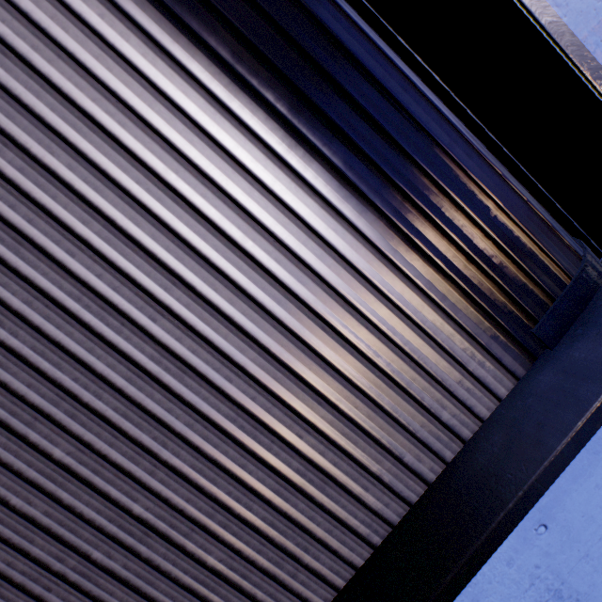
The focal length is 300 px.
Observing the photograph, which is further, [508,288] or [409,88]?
[508,288]

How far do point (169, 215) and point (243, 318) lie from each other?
54cm

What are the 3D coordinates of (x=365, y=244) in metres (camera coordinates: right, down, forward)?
(0.29, -0.26, 1.37)

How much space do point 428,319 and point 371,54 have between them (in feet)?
4.00

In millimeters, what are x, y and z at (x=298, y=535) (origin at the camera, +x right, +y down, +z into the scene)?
(-11, 1120, 1437)

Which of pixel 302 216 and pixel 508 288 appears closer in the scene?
pixel 302 216

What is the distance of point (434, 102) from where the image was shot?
1.41 meters

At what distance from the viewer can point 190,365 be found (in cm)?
133

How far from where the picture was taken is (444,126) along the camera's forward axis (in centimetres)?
139

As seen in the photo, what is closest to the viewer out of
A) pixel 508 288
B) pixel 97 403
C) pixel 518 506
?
pixel 518 506

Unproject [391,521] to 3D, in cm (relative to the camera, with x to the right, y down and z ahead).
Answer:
(45, 108, 148)

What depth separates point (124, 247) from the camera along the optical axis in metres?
1.28

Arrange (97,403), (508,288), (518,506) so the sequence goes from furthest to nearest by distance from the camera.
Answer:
(508,288) → (97,403) → (518,506)

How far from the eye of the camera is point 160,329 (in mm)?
1312

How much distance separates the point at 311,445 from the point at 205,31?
186 cm

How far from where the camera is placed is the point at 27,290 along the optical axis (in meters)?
1.25

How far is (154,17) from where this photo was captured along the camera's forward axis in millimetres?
1226

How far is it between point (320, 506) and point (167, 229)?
1453 millimetres

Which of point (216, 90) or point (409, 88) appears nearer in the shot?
point (216, 90)

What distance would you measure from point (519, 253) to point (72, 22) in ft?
7.10

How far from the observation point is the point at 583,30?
3.46 feet

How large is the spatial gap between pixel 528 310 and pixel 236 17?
1.86m

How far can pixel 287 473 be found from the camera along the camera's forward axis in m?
1.41
